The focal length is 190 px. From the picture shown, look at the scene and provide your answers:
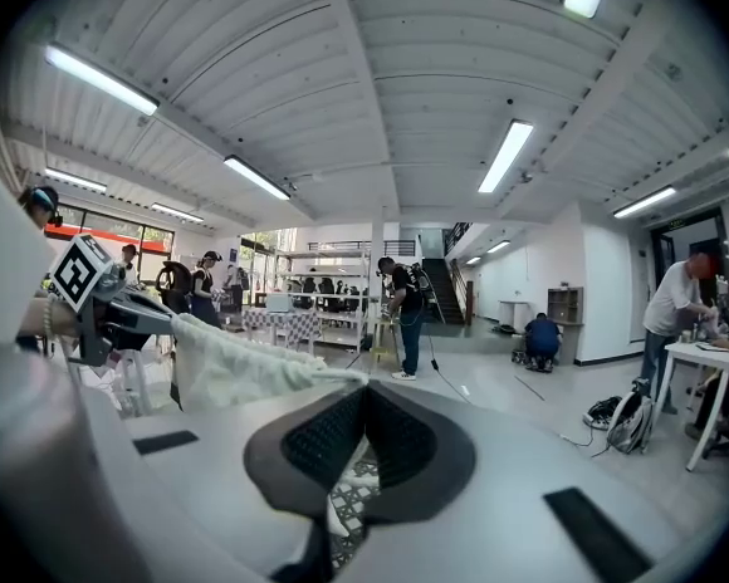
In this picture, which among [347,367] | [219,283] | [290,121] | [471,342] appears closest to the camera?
[290,121]

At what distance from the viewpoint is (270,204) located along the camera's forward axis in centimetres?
356.7

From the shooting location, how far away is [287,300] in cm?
240.1

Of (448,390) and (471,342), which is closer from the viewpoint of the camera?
(448,390)

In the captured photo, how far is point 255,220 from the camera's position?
4.427m

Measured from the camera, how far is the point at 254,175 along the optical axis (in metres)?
2.031

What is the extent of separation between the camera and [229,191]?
2.905 m

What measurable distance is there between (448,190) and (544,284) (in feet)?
9.370

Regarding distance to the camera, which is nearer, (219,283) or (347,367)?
(347,367)

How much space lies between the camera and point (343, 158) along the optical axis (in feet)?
7.453

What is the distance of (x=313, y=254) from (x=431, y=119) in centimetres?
312.4

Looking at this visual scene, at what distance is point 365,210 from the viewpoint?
3.859m

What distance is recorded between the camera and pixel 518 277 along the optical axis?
3933mm

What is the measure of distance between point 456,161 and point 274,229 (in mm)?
4205

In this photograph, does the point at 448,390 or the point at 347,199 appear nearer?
the point at 448,390

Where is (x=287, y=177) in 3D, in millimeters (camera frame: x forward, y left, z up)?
(2705, 1276, 1861)

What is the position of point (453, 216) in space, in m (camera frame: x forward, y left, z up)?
(3.391, -1.756, 1.489)

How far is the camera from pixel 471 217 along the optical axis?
3.290 metres

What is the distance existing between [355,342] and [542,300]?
400.9 centimetres

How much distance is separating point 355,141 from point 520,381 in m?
3.743

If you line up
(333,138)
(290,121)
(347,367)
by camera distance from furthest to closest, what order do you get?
(347,367) > (333,138) > (290,121)

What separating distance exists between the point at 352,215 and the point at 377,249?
0.992 metres

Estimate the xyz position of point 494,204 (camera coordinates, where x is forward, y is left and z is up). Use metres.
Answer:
(2.971, -2.474, 1.667)
